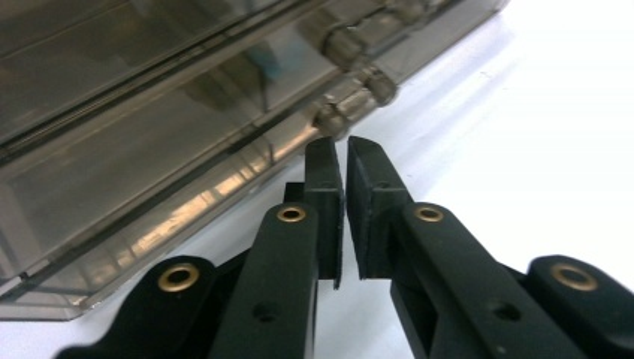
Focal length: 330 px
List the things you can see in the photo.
Gripper fingers, clear plastic object, white surface
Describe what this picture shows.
A black two-fingered gripper points toward a clear plastic container-like object with rounded fittings on its side, resting on a plain white surface.
Would you say pixel (530, 108) sits under 230 millimeters away from the camera? Return a boolean.
True
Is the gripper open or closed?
The gripper is closed or very nearly closed, with its fingertips almost touching.
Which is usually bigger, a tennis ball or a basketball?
A basketball is bigger than a tennis ball.
